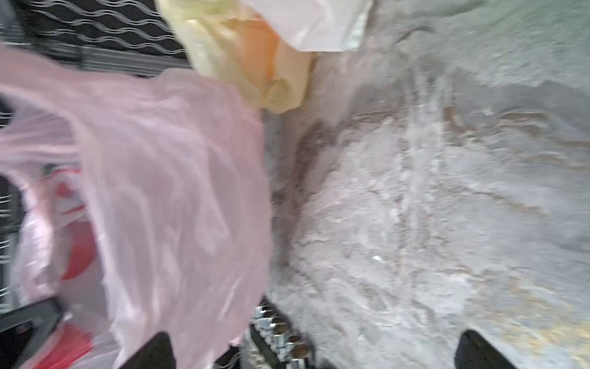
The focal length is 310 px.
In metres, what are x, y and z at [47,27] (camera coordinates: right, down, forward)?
(-0.518, -0.309, 0.685)

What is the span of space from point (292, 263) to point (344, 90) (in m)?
0.248

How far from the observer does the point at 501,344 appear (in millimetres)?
198

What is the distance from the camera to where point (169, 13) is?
35.0cm

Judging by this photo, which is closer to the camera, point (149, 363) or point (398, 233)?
point (149, 363)

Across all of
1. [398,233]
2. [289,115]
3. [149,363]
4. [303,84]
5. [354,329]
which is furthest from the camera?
[289,115]

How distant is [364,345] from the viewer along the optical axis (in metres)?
0.326

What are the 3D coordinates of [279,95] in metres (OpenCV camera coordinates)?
(-0.019, -0.108, 0.404)

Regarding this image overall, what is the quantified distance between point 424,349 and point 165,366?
0.772ft

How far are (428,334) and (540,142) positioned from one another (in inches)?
6.44

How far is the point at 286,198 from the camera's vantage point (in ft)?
1.558

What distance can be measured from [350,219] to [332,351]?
6.33 inches

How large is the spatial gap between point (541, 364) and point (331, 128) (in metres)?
0.268

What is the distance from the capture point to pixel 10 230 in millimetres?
635

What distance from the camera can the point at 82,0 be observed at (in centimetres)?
62.7

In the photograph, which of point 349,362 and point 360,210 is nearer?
point 360,210

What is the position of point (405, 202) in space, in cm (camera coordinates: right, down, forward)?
(9.8, 1.5, 26.8)

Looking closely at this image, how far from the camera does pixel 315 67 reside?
388 millimetres

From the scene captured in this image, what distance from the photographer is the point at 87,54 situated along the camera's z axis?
74.7 cm

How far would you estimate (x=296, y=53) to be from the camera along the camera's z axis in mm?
361

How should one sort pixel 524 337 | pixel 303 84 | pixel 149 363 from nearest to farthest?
pixel 149 363 < pixel 524 337 < pixel 303 84

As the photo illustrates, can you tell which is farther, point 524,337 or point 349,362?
point 349,362

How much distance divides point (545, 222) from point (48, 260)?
13.75 inches
